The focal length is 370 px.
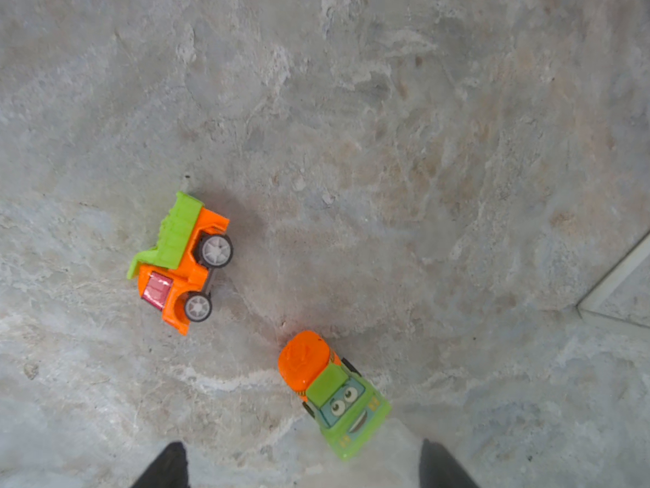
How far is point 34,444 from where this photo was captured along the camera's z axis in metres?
0.151

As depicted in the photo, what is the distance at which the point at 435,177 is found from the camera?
211 mm

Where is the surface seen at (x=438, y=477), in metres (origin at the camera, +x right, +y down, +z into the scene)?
(0.025, 0.048, 0.082)

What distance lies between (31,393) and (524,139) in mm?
283

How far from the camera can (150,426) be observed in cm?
16.7

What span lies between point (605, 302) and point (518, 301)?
81mm

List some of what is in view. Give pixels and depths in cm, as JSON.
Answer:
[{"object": "dump truck", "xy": [182, 262], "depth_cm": 14.4}, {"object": "mixer truck", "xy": [335, 397], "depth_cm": 15.3}]

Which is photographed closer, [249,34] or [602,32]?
[249,34]

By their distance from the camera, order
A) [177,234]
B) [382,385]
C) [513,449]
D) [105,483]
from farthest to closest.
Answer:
[513,449]
[382,385]
[105,483]
[177,234]

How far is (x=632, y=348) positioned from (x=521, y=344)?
110 millimetres

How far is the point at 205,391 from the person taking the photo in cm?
17.5

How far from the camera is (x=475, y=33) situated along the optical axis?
21.2 centimetres

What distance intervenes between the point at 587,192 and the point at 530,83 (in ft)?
0.265

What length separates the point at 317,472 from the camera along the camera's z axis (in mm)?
202

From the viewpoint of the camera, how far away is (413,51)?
199 millimetres

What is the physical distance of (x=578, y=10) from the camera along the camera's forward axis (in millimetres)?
237

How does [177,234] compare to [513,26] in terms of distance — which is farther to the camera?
[513,26]

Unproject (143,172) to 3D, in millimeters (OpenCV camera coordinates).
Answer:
(-79, -29, 157)
